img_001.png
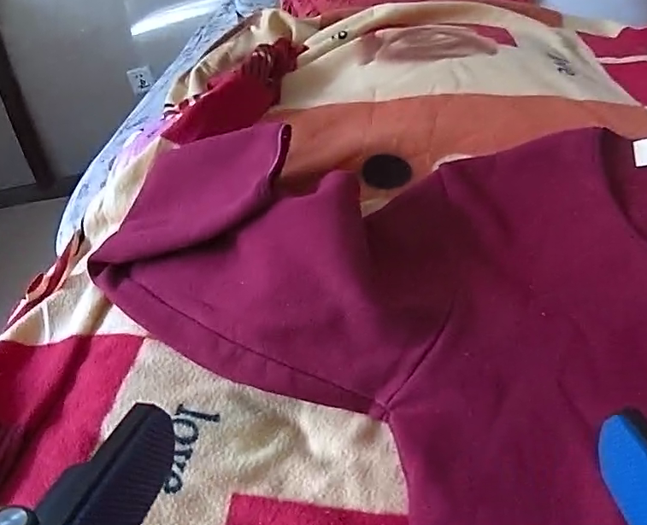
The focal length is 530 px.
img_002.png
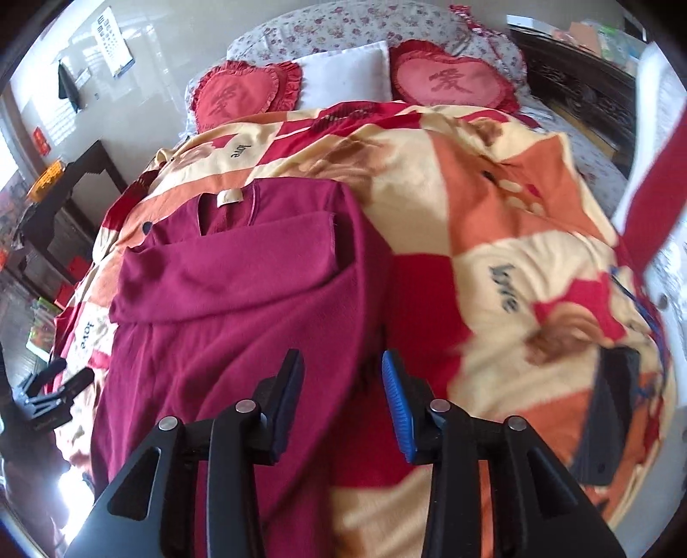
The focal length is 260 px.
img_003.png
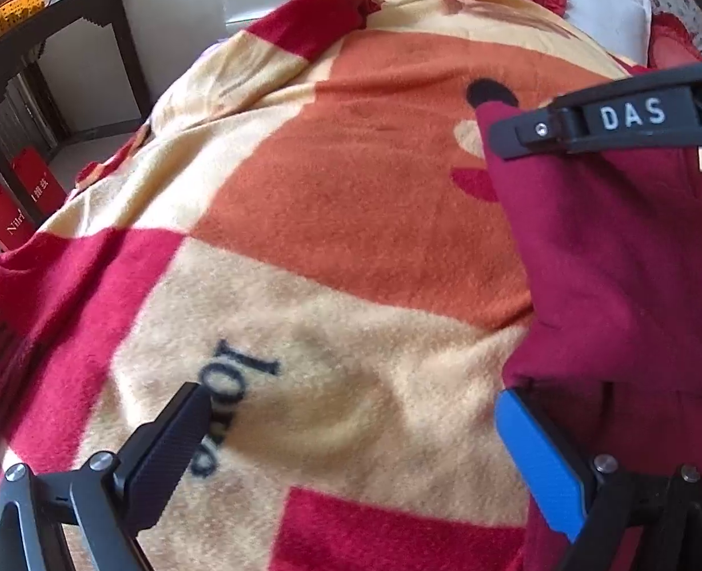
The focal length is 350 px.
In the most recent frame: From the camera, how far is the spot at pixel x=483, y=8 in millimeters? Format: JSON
{"answer_mm": 263}
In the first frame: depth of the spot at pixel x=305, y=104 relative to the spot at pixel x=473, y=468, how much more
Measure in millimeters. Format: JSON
{"answer_mm": 224}
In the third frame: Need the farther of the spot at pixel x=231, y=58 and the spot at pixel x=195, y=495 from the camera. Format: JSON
{"answer": "spot at pixel x=231, y=58"}
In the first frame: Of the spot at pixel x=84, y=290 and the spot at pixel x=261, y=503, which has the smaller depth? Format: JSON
{"answer": "spot at pixel x=261, y=503"}
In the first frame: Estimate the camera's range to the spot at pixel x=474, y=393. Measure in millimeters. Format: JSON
{"answer_mm": 245}
